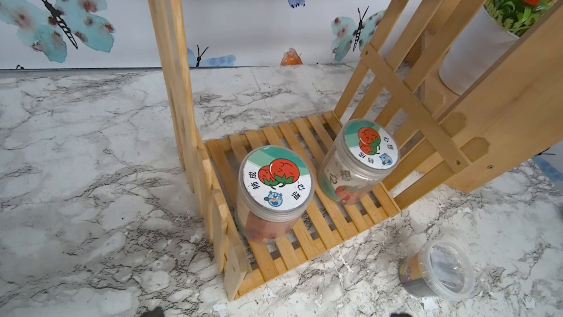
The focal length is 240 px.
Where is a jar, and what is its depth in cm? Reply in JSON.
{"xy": [363, 155], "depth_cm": 29.7}
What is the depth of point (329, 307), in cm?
31.2
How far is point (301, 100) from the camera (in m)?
0.48
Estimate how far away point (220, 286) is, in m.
0.29
